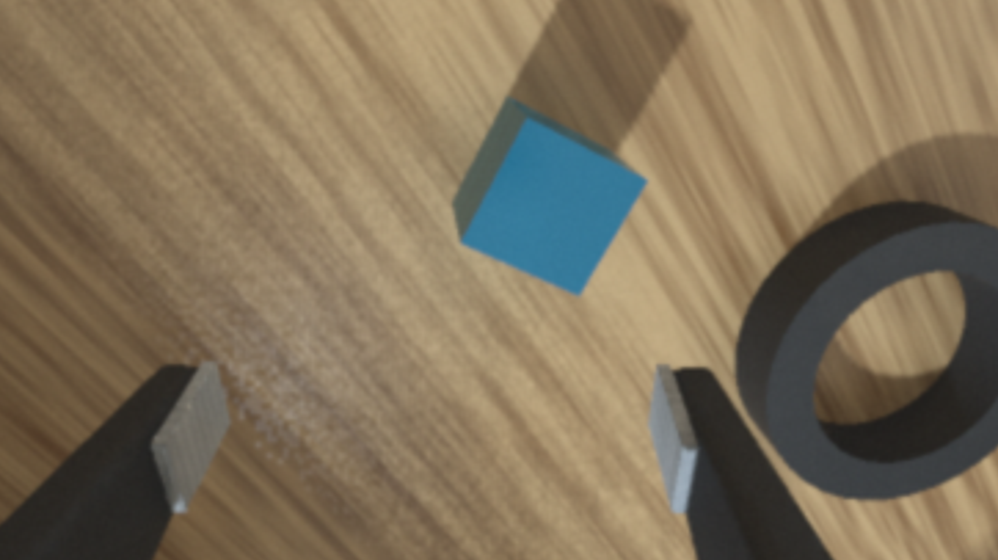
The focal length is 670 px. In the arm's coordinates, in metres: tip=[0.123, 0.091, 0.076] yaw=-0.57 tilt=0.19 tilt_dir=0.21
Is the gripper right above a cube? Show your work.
Cube: pixel (544, 197)
Going straight down, the gripper lands at: (424, 197)
Error right in the picture ≈ 0.031 m
Error up in the picture ≈ 0.011 m
Picture right, in the arm's axes = (cos(yaw), sin(yaw)) = (cos(-0.57), sin(-0.57)) = (0.842, -0.540)
Picture up, in the arm's axes = (-sin(yaw), cos(yaw)) = (0.540, 0.842)
Move = error right * picture right + error up * picture up = 0.031 * (0.842, -0.540) + 0.011 * (0.540, 0.842) = (0.032, -0.007) m
Goal = tip + move = (0.123, 0.091) + (0.032, -0.007) = (0.155, 0.084) m
Length of the move = sqrt(0.032^2 + (-0.007)^2) = 0.033 m
Lined up (within 0.02 m)? 0.033 >= 0.02, so no
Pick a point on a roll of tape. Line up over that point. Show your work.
Roll of tape: pixel (960, 395)
Going straight down, the gripper lands at: (424, 197)
Error right in the picture ≈ 0.199 m
Error up in the picture ≈ -0.081 m
Picture right, in the arm's axes = (cos(yaw), sin(yaw)) = (cos(-0.57), sin(-0.57)) = (0.842, -0.540)
Picture up, in the arm's axes = (-sin(yaw), cos(yaw)) = (0.540, 0.842)
Move = error right * picture right + error up * picture up = 0.199 * (0.842, -0.540) + (-0.081) * (0.540, 0.842) = (0.124, -0.176) m
Goal = tip + move = (0.123, 0.091) + (0.124, -0.176) = (0.247, -0.085) m
Length of the move = sqrt(0.124^2 + (-0.176)^2) = 0.215 m
Lined up to begin with (within 0.02 m)? 0.215 >= 0.02, so no
